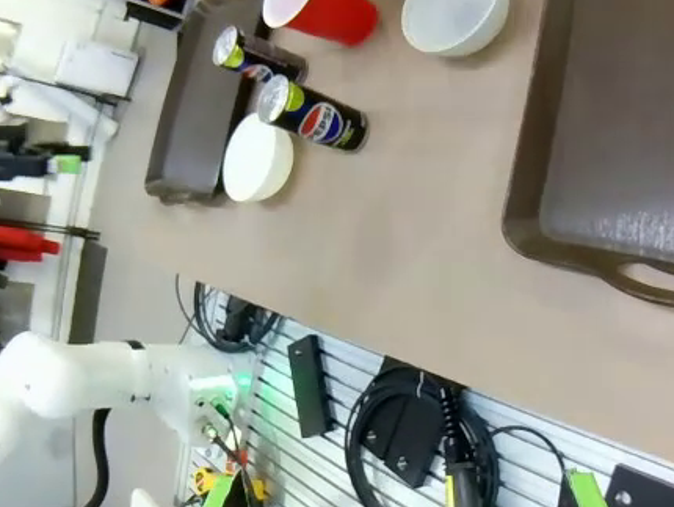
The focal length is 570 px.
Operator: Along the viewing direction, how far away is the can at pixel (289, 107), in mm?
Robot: 516
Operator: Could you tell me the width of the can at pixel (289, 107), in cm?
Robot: 4.5
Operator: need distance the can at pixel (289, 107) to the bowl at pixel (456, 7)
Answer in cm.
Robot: 20.1
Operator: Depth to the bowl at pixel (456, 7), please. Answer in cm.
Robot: 51.9
